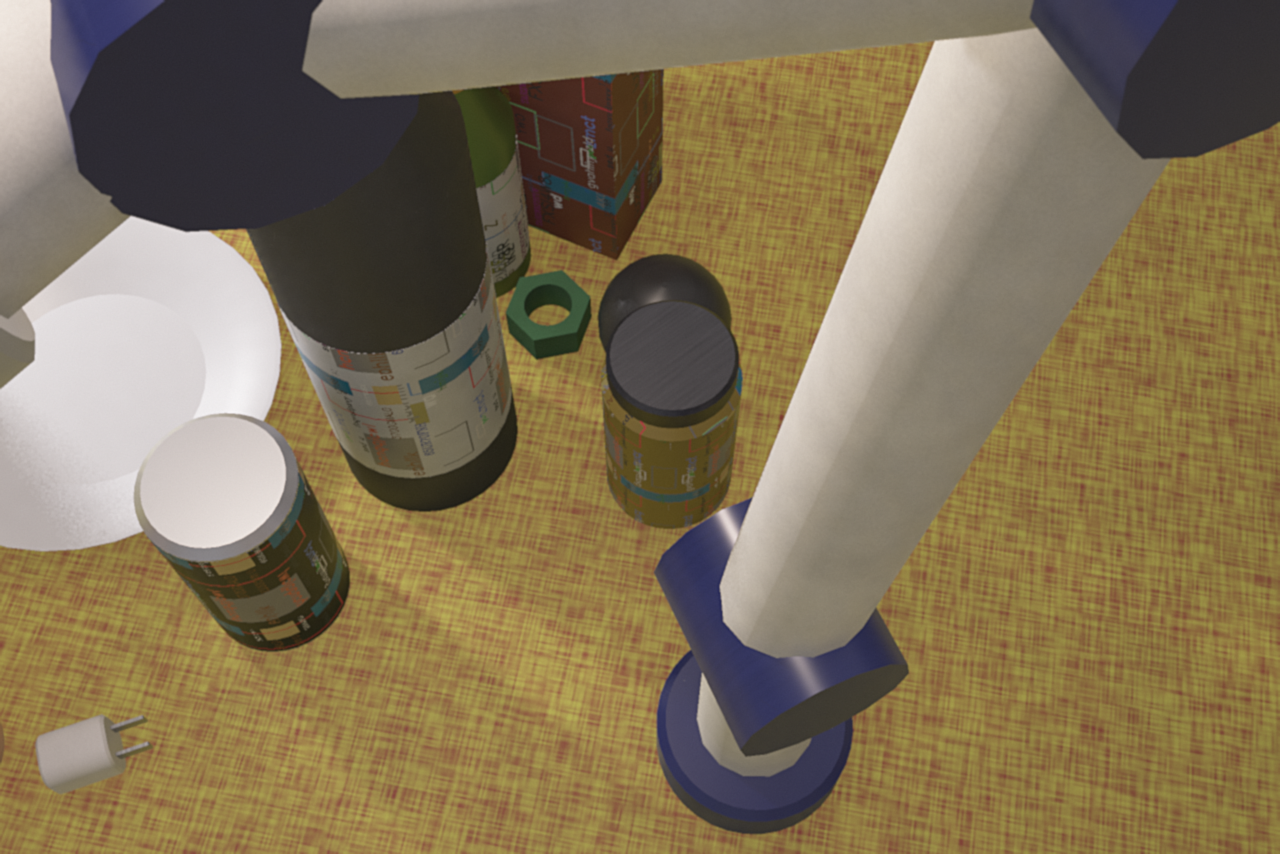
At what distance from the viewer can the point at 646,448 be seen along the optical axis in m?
0.612

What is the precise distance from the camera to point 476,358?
602 mm

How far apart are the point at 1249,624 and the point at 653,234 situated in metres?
0.357

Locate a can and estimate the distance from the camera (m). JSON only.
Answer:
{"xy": [243, 530], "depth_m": 0.561}

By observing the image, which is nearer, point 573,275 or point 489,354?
point 489,354

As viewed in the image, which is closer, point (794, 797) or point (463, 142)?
point (463, 142)

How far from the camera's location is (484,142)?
650mm

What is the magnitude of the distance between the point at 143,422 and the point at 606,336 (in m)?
0.239

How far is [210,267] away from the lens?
29.29 inches

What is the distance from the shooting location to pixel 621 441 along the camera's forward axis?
622 mm

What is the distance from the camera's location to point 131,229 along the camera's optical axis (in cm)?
75.3

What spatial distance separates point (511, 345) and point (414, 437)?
0.420 ft

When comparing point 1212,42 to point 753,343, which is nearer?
point 1212,42

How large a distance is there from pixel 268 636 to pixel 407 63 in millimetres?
439

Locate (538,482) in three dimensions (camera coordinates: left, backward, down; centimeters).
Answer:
(5.0, -70.4, 2.7)

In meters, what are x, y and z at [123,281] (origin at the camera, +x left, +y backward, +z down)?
(0.273, -0.751, -0.077)

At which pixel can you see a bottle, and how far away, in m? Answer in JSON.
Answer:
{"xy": [403, 319], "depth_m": 0.542}

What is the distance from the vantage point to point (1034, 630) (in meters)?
0.668

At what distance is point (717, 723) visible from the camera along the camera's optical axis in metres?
0.562
